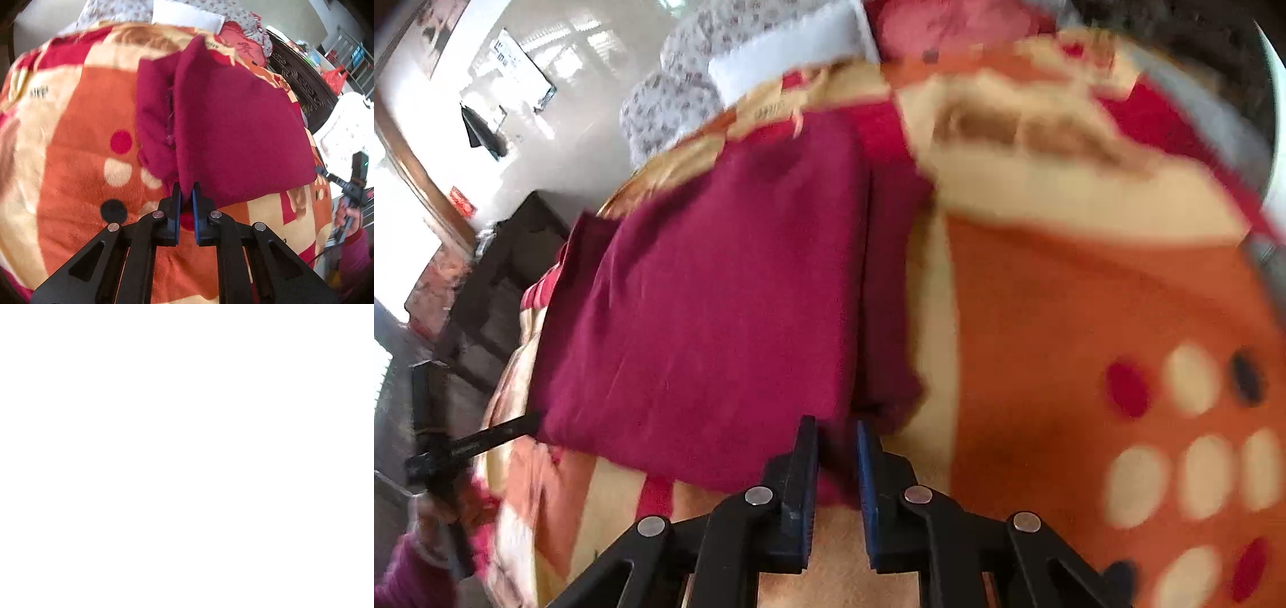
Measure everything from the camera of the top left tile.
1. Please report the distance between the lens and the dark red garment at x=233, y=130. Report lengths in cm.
Estimated at 18.0 cm.
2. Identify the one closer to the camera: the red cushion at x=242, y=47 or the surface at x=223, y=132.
The surface at x=223, y=132 is closest.
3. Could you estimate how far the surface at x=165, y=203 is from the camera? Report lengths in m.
It's 0.092 m away.
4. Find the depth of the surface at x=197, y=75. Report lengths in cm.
About 17.7 cm.
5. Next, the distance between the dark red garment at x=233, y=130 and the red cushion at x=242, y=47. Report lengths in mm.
830 mm
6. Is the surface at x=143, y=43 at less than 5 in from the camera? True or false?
False.
